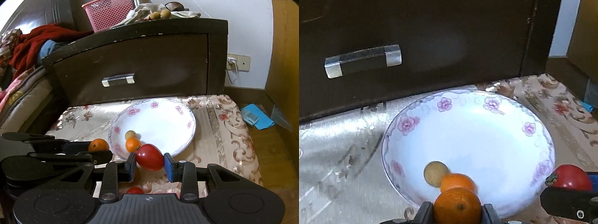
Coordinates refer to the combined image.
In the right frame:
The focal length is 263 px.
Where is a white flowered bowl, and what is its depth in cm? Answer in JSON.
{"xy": [502, 136], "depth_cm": 31.6}
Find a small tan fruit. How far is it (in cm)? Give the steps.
Pixel: (435, 173)
Endpoints: (427, 183), (441, 162)
Span in pixels = √((441 - 427)² + (183 - 162)²) = 25 px
True span ≈ 2.6 cm
Depth = focal length × true span / span in pixels = 263 × 2.6 / 25 = 27.4 cm
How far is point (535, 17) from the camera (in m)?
0.323
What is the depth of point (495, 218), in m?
0.127
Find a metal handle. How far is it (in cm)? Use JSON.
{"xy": [363, 65], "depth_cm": 28.0}
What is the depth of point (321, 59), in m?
0.266
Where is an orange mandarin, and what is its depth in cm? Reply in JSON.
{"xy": [457, 212], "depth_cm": 14.2}
